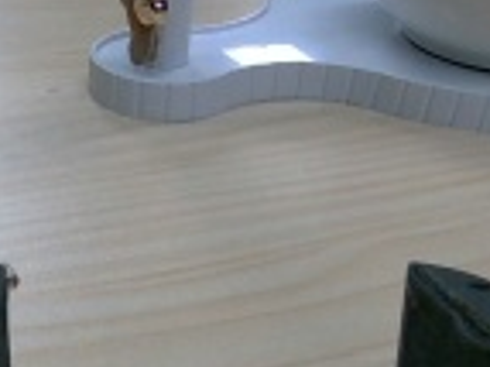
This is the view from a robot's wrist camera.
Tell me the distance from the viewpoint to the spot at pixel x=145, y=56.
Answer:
Maybe 11 in.
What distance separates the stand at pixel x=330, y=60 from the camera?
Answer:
12 in from the camera.
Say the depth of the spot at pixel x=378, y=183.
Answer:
The spot at pixel x=378, y=183 sits about 10 in away.
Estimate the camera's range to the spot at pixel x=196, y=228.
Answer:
The spot at pixel x=196, y=228 sits about 9 in away.
